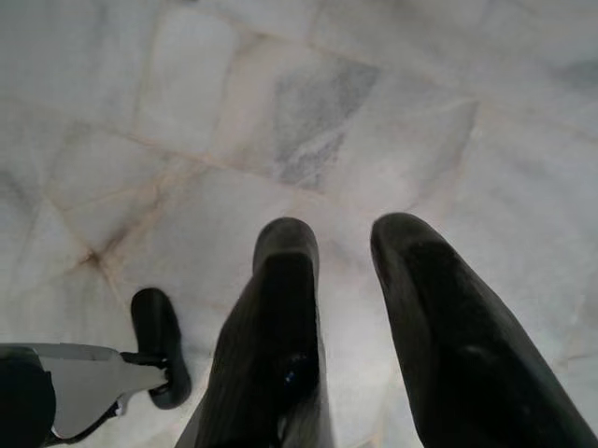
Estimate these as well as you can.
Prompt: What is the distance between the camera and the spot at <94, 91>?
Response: 67.3 centimetres

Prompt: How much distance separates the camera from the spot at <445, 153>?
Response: 65.9 centimetres

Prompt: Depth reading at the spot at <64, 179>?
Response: 65.8 centimetres

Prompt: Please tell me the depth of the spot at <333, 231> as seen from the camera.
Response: 64.8 centimetres

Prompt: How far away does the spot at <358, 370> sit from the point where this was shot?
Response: 62.7 centimetres

